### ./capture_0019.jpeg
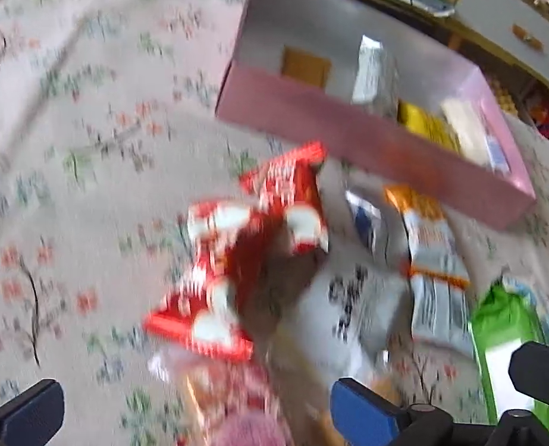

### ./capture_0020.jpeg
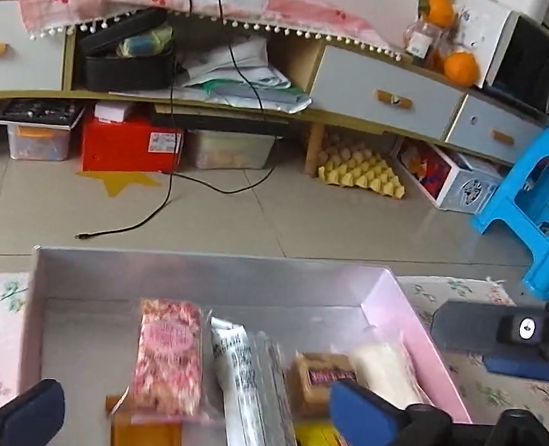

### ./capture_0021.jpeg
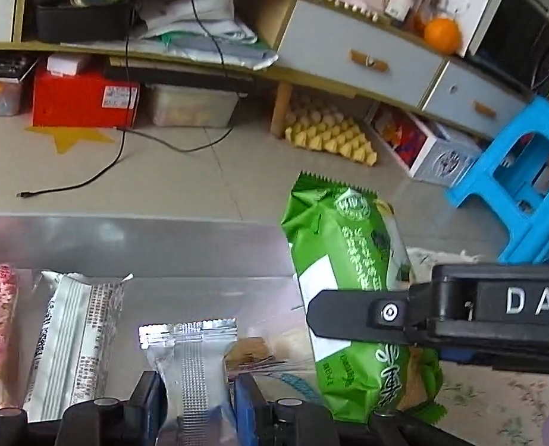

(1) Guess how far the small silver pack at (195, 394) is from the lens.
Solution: 11.9 cm
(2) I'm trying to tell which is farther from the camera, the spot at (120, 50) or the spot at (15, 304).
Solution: the spot at (120, 50)
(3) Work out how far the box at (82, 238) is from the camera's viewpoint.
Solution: 16.2 cm
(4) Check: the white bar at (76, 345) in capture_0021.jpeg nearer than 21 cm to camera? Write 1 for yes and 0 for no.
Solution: 1
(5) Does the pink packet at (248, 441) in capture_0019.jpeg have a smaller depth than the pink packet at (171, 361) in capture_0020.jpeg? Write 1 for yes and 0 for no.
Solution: 1
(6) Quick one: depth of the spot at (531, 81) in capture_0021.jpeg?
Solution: 96.3 cm
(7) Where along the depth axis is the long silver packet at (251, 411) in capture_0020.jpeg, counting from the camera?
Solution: 16.7 cm
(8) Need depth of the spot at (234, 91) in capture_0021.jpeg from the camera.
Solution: 78.7 cm
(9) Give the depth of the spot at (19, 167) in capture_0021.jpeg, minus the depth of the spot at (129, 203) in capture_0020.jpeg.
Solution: -14.6 cm
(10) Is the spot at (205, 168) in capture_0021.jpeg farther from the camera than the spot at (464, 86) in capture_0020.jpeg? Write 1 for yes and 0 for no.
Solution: 0
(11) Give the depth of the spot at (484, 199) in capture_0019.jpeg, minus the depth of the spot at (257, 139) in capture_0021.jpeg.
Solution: -66.3 cm
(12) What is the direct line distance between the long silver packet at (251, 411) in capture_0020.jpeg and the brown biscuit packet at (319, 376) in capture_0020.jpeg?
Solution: 4.6 cm
